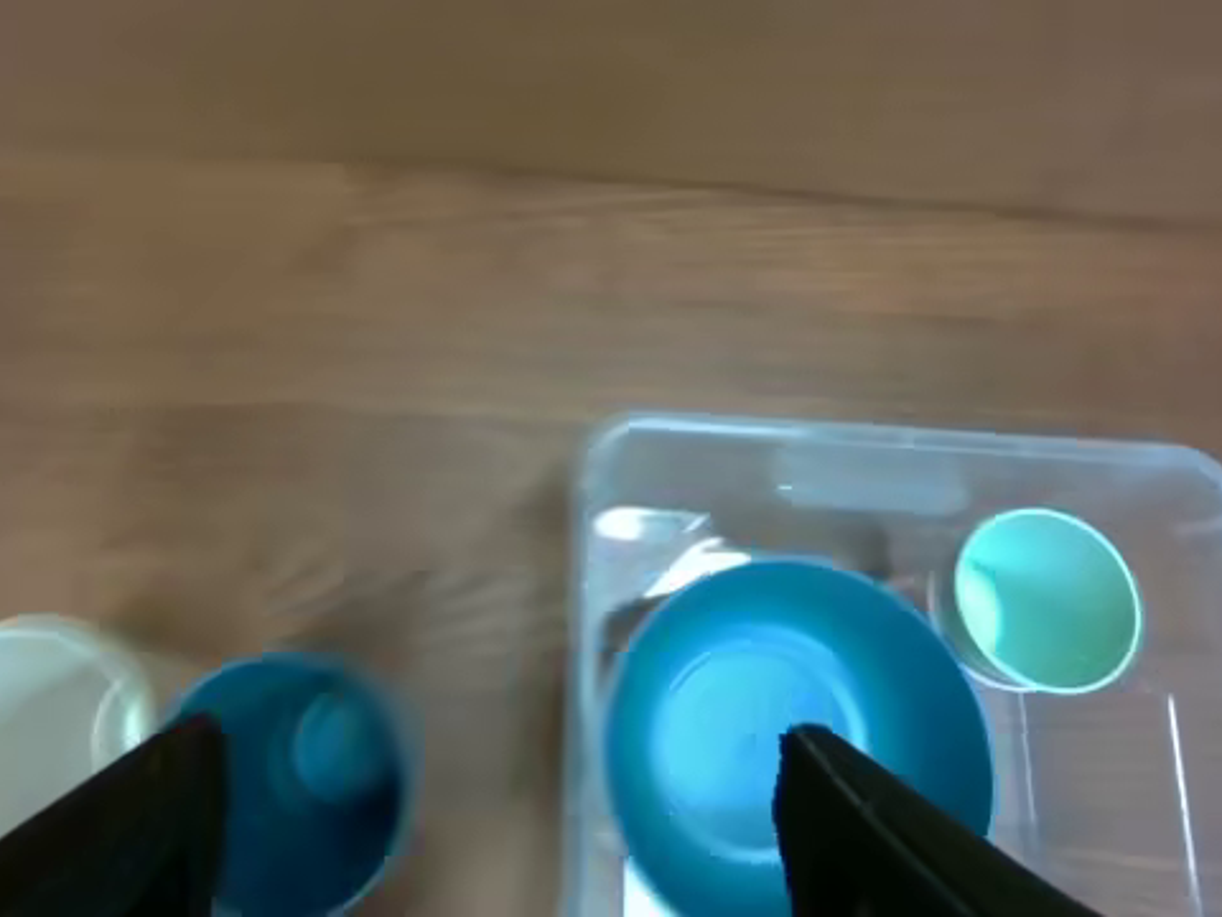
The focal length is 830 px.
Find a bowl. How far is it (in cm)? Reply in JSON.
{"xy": [762, 714], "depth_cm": 41.4}
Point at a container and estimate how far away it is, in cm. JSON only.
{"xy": [915, 459], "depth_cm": 35.7}
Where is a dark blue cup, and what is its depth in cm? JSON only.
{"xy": [304, 762], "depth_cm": 42.8}
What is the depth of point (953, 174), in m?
0.53
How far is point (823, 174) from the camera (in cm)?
52.3
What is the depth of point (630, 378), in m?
0.49
